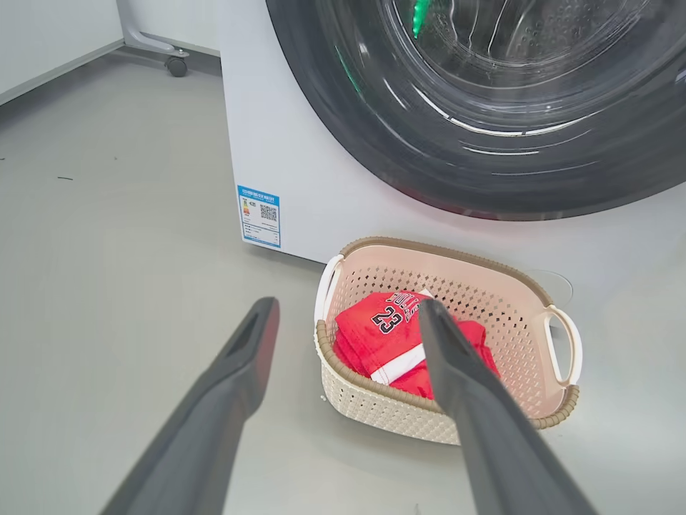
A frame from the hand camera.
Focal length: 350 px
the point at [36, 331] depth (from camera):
43 cm
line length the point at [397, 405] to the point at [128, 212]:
54 cm
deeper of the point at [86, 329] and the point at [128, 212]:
The point at [128, 212]
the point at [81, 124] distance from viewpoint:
76 cm
